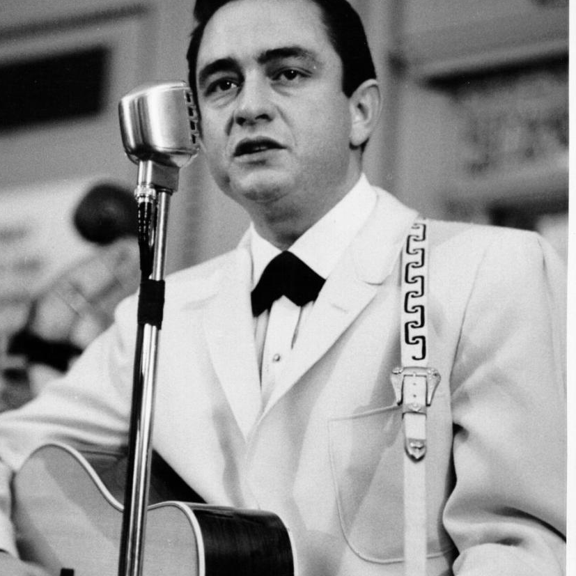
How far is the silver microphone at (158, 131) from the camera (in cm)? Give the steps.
Edge pixels: (158, 84), (158, 190)
Real size parallel to the image plane: about 19.5 cm
Apparent size = 190 - 84 = 106 px
Focal length: about 1200 px
Distance = focal length * real size / apparent size = 1200 * 19.5 / 106 = 220.8 cm
